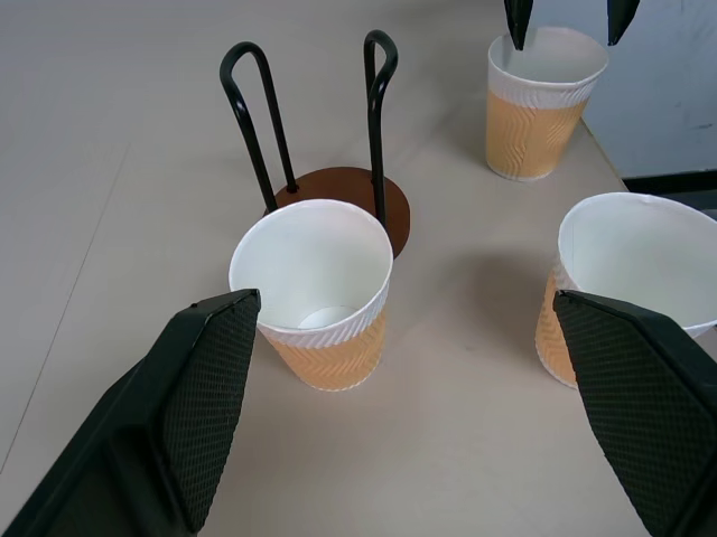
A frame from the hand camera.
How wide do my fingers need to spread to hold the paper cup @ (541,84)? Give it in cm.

My estimate is 6.0 cm.

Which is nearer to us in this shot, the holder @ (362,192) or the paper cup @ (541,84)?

The paper cup is nearer.

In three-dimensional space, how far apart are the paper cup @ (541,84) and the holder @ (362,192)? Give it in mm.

Approximately 135 mm.

